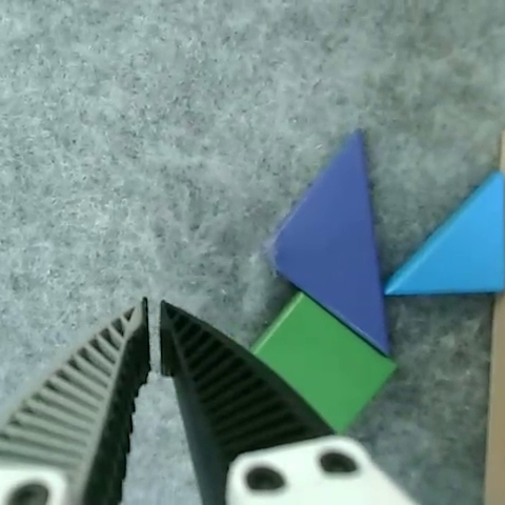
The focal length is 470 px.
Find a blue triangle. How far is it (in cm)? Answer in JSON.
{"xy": [461, 254], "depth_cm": 13.6}
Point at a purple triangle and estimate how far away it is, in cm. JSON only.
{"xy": [335, 247], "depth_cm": 13.8}
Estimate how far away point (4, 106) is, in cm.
15.6
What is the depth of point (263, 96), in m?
0.149
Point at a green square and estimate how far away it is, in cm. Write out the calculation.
Position in the image: (324, 359)
Edges: (274, 320), (369, 400)
Size in pixels = √((369 − 274)² + (400 − 320)²) = 124 px
Actual size ≈ 3.5 cm
Depth = focal length × actual size / size in pixels = 470 × 3.5 / 124 = 13.3 cm
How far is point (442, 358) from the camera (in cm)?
14.5
